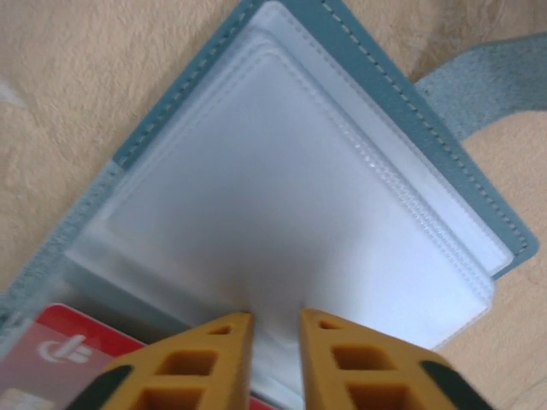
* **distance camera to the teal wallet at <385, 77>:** 7.5 centimeters
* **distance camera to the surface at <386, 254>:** 8.7 centimeters
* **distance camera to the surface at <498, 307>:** 11.5 centimeters
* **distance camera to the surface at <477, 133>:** 9.2 centimeters
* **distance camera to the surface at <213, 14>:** 7.0 centimeters
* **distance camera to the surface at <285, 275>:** 8.6 centimeters
